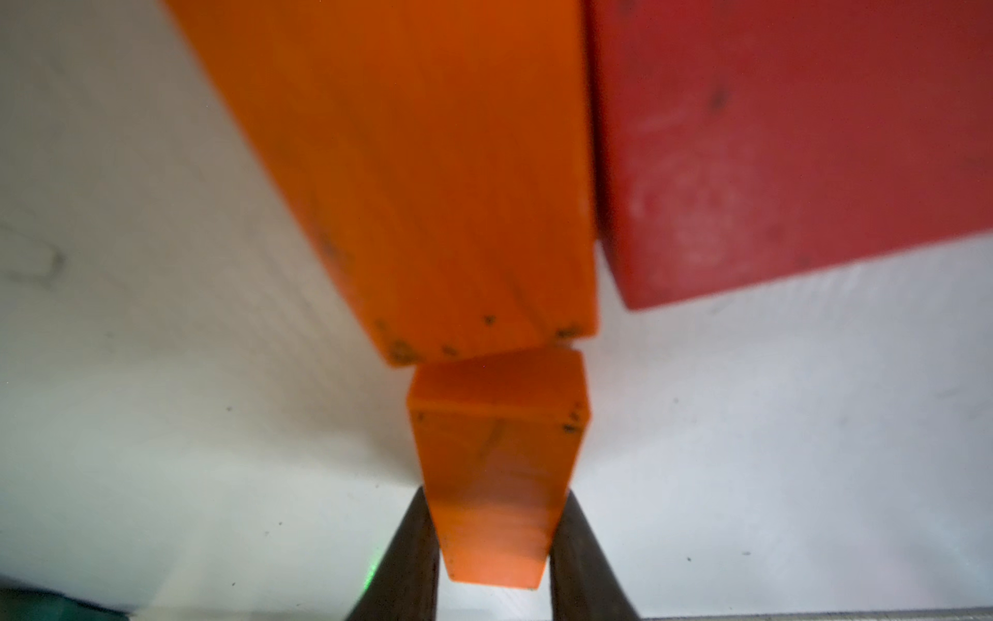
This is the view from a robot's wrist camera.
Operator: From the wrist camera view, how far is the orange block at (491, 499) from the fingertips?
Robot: 30 millimeters
